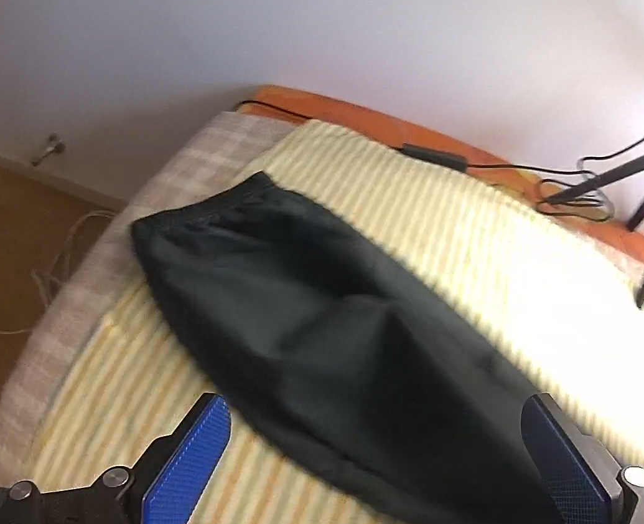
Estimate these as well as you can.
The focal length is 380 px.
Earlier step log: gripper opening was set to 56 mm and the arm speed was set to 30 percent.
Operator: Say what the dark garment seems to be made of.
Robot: It seems to be made of a smooth woven fabric.
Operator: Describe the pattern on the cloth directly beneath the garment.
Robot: Yellow and cream stripes
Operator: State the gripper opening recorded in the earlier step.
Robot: The gripper opening was set to 56 mm.
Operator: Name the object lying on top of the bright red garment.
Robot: The garment is black, not red, and nothing lies on it.
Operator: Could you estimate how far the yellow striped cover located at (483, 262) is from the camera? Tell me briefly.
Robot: The z-distance from the camera to the yellow striped cover located at (483, 262) is 26.3cm.
